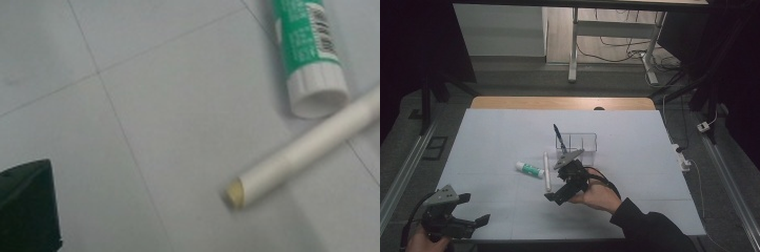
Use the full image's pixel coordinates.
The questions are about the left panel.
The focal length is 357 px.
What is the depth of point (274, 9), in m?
0.181
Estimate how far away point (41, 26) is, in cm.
21.7
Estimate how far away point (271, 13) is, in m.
0.200
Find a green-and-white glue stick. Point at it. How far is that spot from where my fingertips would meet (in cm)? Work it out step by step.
Where the fingertips would meet: pixel (227, 170), depth ~ 11.2 cm
Green-and-white glue stick: pixel (307, 32), depth ~ 16.1 cm
Forward = object depth - fingertip depth = 16.1 - 11.2 = 4.9 cm
Right of the fingertips ~ 4.0 cm
Down from the fingertips ~ -6.0 cm
Straight-line distance = sqrt(forward**2 + right**2 + down**2) = sqrt(4.9**2 + 4.0**2 + (-6.0)**2) = 8.7 cm
